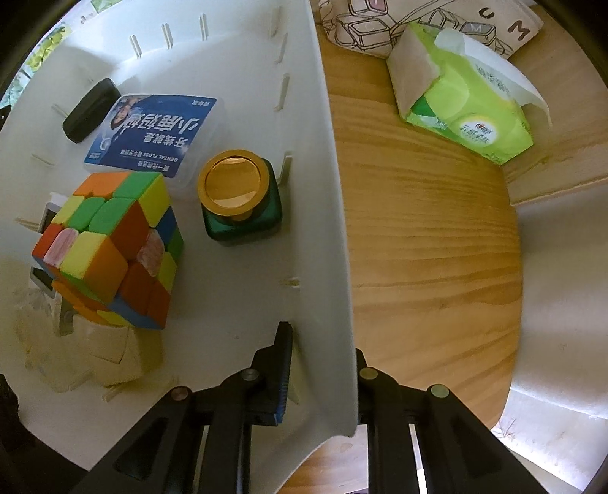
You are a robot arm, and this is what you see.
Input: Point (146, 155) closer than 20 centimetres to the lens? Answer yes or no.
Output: Yes
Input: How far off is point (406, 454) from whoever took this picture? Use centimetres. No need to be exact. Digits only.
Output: 4
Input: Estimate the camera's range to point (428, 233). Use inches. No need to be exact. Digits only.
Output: 6
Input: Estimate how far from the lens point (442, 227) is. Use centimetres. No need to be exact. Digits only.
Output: 16
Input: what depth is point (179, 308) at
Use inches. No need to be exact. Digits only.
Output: 5
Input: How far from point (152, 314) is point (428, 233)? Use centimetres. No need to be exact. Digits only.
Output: 18
